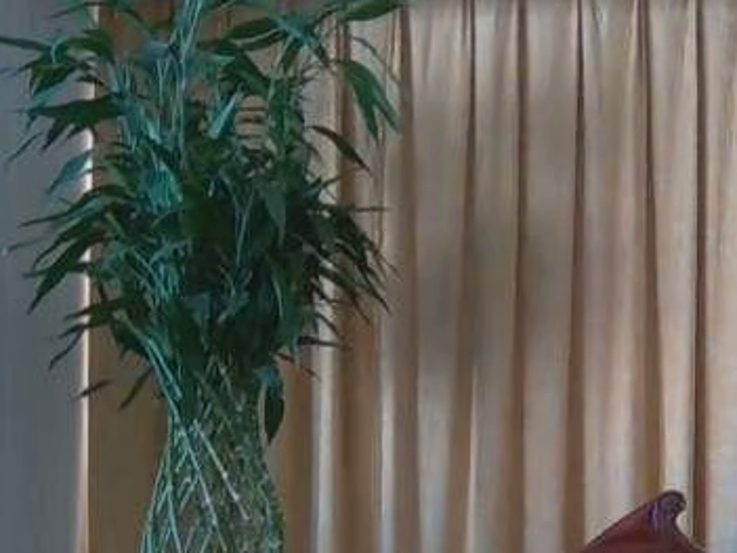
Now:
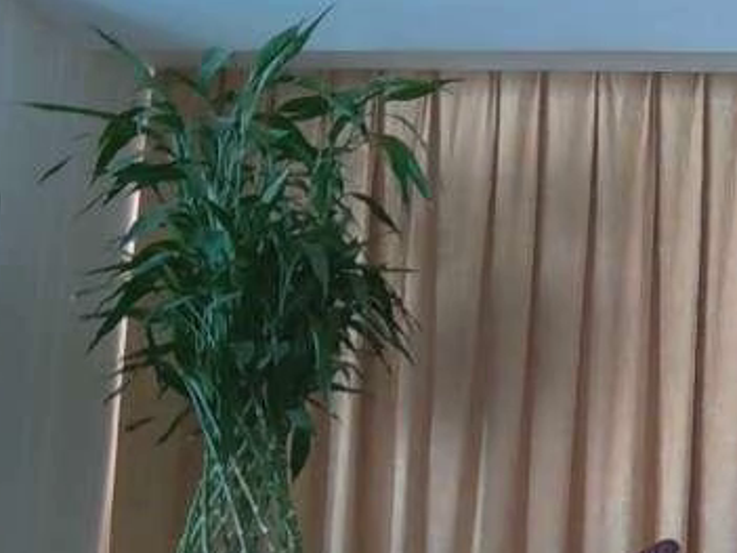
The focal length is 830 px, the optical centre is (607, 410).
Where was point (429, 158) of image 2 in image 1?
[400, 88]
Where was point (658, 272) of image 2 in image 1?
[653, 203]
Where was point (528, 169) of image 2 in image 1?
[508, 96]
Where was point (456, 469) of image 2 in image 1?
[446, 424]
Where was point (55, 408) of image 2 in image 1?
[15, 376]
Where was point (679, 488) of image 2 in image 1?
[683, 435]
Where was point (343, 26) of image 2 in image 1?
out of view
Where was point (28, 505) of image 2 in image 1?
out of view
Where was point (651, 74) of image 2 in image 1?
out of view
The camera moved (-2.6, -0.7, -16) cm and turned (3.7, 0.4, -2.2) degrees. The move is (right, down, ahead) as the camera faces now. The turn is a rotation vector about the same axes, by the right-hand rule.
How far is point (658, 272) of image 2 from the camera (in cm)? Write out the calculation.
In image 1: (653, 203)
Lens distortion: small
With the camera's turn undone = (653, 203) rotated by (-3.7, -0.4, 2.2) degrees = (653, 261)
Disparity in y = 261 - 272 = -11 px
Pixels from centre = 261 - 410 = -149 px
Depth = (focal length · move down - pixels from centre · move ahead) / disparity = (830 · (-0.7) - (-149) · (-16)) / (-11) = (-581 - 2384) / (-11) = -2965 / (-11) = 269.5 cm
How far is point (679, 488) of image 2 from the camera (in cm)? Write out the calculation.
In image 1: (683, 435)
Lens distortion: small
With the camera's turn undone = (683, 435) rotated by (-3.7, -0.4, 2.2) degrees = (675, 492)
Disparity in x = 675 - 679 = -4 px, too small to triangulate
Depth ≈ 257.6 cm
